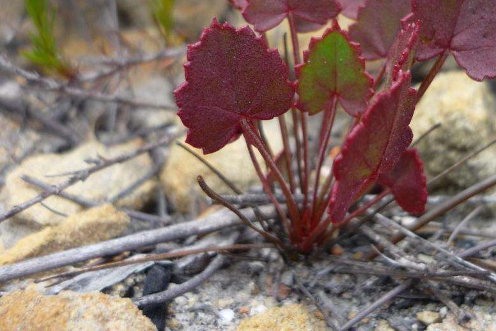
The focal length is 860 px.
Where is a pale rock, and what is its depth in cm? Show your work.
Location: (220, 161)
Opposite edges: (164, 188), (282, 142)
Size in the image = √((282 − 164)² + (188 − 142)²) = 127 px
Actual size ≈ 4.2 cm
Distance from the camera = focal length × actual size ÷ size in the image = 860 × 4.2 ÷ 127 = 28.4 cm
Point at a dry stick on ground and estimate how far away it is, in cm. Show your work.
Location: (154, 257)
Opposite edges: (38, 280), (273, 245)
Size in the image = √((273 − 38)² + (280 − 245)²) = 238 px
Actual size ≈ 6.4 cm
Distance from the camera = focal length × actual size ÷ size in the image = 860 × 6.4 ÷ 238 = 23.1 cm
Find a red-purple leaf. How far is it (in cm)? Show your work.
Location: (372, 145)
Opposite edges: (332, 221), (409, 73)
Size in the image = √((409 − 332)² + (221 − 73)²) = 167 px
Actual size ≈ 3.9 cm
Distance from the camera = focal length × actual size ÷ size in the image = 860 × 3.9 ÷ 167 = 20.1 cm
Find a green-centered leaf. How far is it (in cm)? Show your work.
Location: (333, 74)
Opposite edges: (333, 22), (348, 112)
Size in the image = √((348 − 333)² + (112 − 22)²) = 91 px
Actual size ≈ 2.2 cm
Distance from the camera = focal length × actual size ÷ size in the image = 860 × 2.2 ÷ 91 = 20.8 cm
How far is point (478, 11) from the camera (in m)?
0.22
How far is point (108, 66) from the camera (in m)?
0.33
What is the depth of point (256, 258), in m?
0.24
